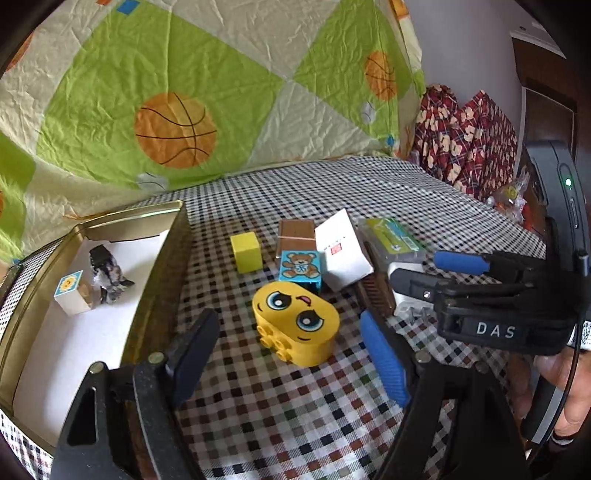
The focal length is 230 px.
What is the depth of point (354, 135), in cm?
52.8
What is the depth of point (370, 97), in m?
0.482
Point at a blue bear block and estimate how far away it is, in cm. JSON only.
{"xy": [300, 265], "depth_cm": 18.0}
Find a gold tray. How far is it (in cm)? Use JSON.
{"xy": [152, 324], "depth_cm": 12.9}
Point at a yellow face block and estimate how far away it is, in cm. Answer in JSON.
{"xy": [298, 324], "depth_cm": 13.4}
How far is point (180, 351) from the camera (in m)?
0.073
